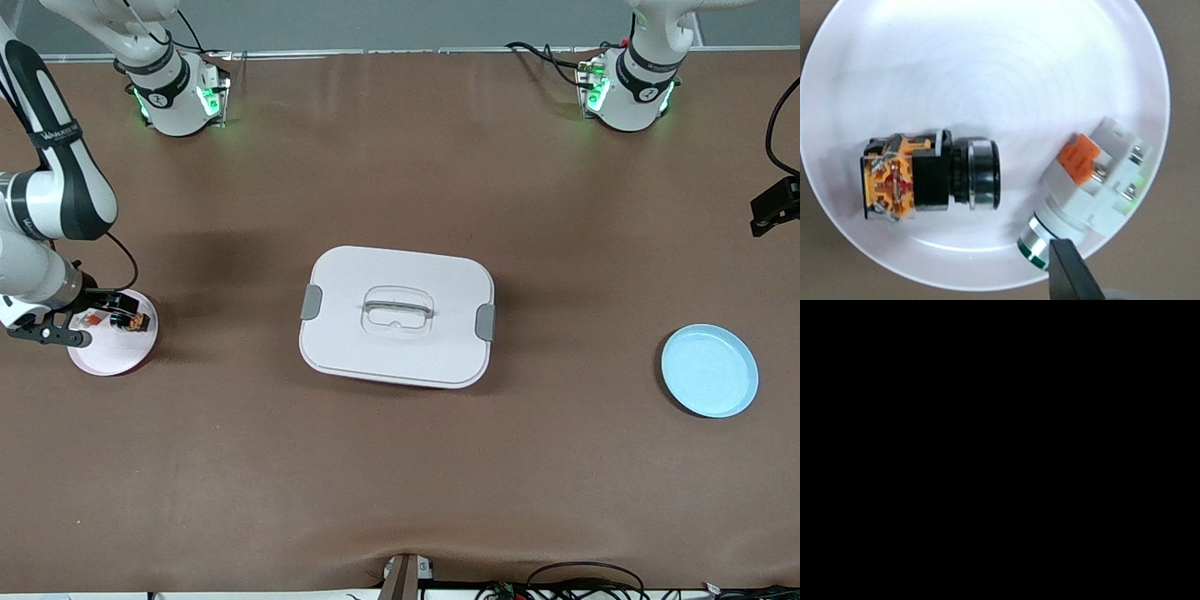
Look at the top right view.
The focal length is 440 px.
* **distance from fingertips to the orange switch @ column 929, row 175:** 1.9 inches
* **the plate @ column 979, row 41 separation from fingertips:** 4.2 inches
